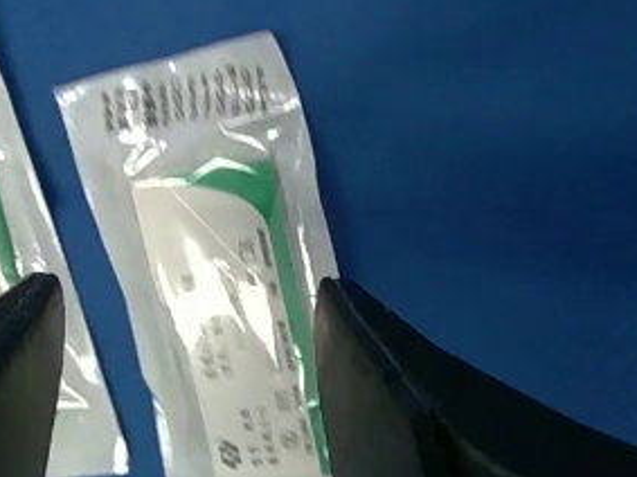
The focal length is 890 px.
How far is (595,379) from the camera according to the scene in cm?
20.7

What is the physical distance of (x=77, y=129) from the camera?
0.693 ft

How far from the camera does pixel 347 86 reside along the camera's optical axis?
199mm

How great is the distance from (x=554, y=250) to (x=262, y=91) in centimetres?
7.3

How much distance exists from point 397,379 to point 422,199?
10.6 cm

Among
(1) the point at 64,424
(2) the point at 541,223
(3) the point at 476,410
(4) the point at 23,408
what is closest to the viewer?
(3) the point at 476,410

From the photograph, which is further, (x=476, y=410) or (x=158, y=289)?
(x=158, y=289)

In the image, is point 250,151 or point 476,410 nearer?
point 476,410

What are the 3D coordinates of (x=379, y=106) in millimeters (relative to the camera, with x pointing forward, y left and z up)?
(199, -13, 29)

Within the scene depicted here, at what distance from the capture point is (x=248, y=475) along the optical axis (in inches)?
8.91

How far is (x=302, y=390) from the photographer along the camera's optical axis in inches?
8.59

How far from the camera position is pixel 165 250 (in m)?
0.215

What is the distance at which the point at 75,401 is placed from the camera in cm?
22.9

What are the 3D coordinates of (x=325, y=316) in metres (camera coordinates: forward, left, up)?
(0.140, -0.001, -0.012)

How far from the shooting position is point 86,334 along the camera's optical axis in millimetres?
224

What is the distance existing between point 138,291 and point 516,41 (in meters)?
0.106

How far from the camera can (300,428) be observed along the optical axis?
8.70 inches

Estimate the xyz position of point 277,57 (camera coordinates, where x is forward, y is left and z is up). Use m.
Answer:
(0.199, 0.009, 0.041)

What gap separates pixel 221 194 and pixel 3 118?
59mm

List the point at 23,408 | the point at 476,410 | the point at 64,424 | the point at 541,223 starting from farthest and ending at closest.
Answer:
the point at 64,424, the point at 541,223, the point at 23,408, the point at 476,410

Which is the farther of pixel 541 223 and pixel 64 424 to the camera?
pixel 64 424
